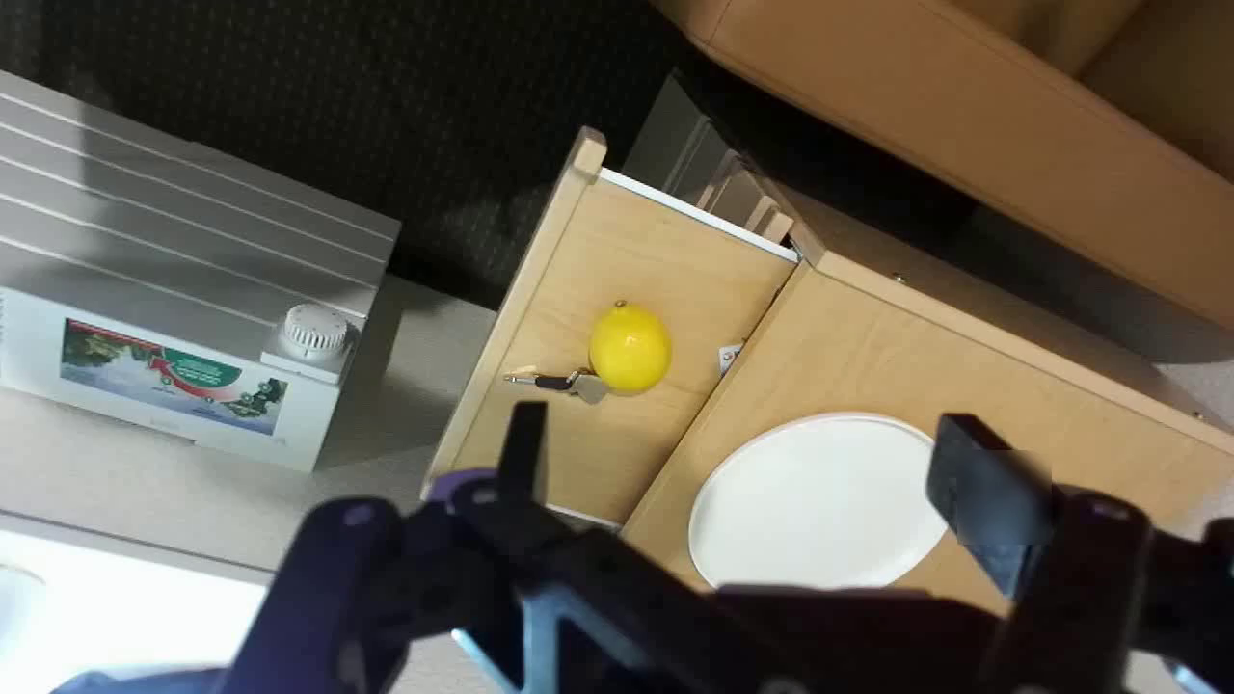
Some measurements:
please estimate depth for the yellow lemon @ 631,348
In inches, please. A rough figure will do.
The yellow lemon @ 631,348 lies at roughly 23 inches from the camera.
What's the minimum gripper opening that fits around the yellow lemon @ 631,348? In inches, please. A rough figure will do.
Edge to edge, the yellow lemon @ 631,348 spans 3 inches.
